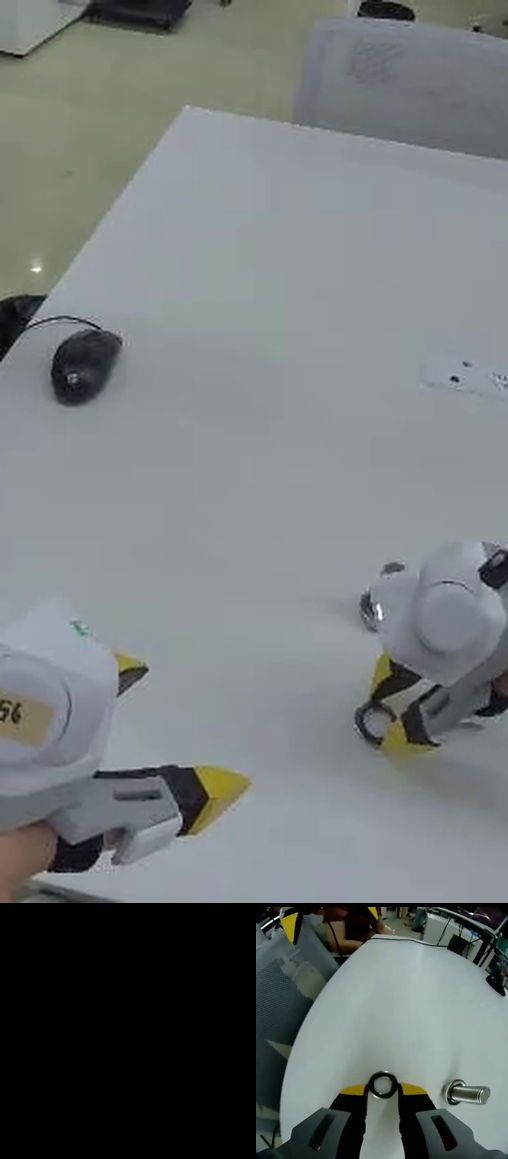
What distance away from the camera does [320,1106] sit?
0.364ft

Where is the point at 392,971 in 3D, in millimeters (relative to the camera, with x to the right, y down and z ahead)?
(22, -121, 197)

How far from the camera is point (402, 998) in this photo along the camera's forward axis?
0.172 metres

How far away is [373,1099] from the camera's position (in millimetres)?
118

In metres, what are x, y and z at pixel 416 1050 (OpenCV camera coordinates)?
(0.045, 0.022, 0.141)

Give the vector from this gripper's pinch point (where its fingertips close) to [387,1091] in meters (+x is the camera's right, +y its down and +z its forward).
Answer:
(0.006, 0.006, -0.002)

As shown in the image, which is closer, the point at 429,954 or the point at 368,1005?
the point at 368,1005

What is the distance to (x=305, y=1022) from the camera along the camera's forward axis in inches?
6.22

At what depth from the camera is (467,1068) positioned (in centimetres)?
12.8

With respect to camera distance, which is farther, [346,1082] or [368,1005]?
[368,1005]

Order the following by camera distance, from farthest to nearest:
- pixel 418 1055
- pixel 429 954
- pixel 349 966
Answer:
pixel 429 954 → pixel 349 966 → pixel 418 1055

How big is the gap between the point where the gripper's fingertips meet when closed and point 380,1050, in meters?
0.046

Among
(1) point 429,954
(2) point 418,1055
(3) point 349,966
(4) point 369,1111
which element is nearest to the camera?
(4) point 369,1111

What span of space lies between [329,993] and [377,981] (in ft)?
0.295

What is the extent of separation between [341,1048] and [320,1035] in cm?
4.2

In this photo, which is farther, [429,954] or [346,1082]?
[429,954]

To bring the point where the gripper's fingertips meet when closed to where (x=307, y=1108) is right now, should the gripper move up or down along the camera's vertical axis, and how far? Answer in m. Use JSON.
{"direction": "down", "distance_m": 0.045}

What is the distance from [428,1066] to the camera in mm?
132

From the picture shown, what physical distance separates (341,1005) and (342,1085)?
0.122 m

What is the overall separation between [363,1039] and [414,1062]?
7.2 centimetres

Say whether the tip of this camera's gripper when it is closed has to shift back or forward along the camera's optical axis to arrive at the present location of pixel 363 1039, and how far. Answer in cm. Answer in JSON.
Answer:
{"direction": "forward", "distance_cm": 2.2}

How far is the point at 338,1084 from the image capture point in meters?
0.124

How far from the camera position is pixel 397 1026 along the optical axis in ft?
0.503

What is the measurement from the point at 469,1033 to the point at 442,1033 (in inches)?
2.35

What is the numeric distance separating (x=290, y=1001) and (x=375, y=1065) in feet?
0.884

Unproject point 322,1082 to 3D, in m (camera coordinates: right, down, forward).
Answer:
(-0.079, 0.066, 0.124)

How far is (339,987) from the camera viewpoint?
0.184 meters
